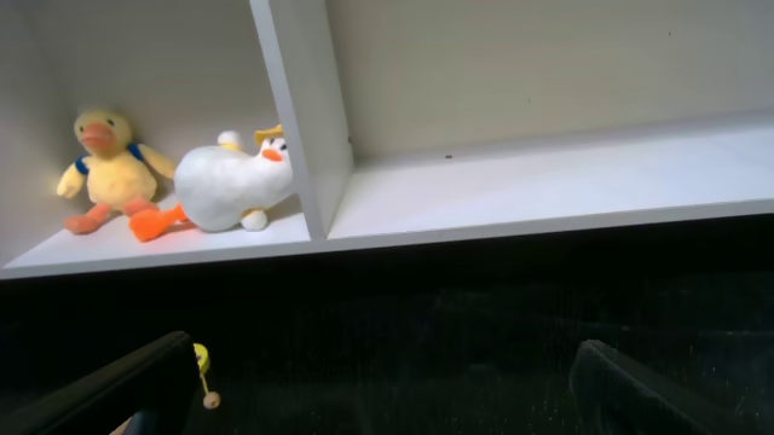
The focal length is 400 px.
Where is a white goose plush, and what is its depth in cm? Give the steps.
Position in the image: (232, 183)
Edge pixels: (205, 146), (214, 231)
Apparent span = √((214 - 205)² + (231 - 146)²) = 85 px
True span ≈ 7.5 cm
Distance = focal length · true span / apparent span = 400 · 7.5 / 85 = 35.3 cm
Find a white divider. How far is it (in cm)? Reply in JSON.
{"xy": [292, 19], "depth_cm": 28.6}
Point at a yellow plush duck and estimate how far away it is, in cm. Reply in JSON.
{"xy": [116, 175], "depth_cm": 41.5}
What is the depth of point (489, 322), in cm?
33.5
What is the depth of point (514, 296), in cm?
35.7
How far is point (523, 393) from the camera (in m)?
0.27
